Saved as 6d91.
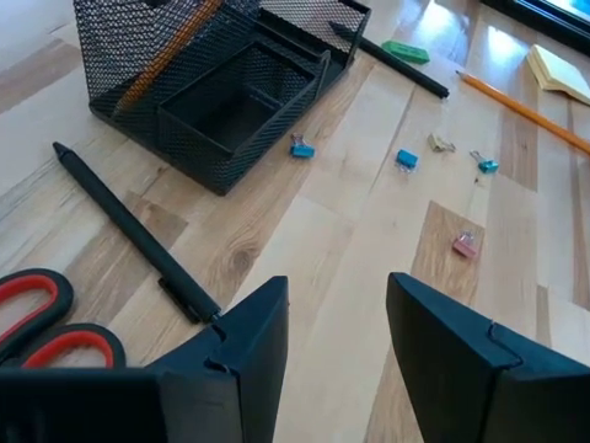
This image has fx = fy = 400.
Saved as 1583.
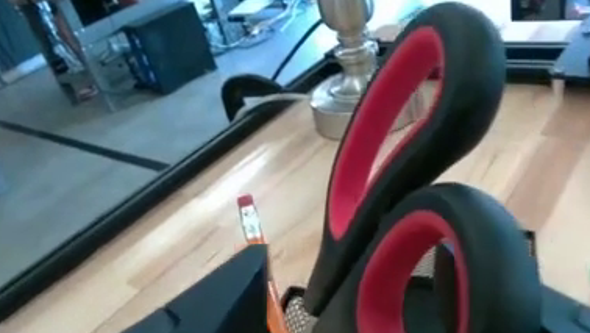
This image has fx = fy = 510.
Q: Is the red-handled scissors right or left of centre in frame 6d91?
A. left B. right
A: A. left
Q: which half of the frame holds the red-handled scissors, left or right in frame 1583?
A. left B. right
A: B. right
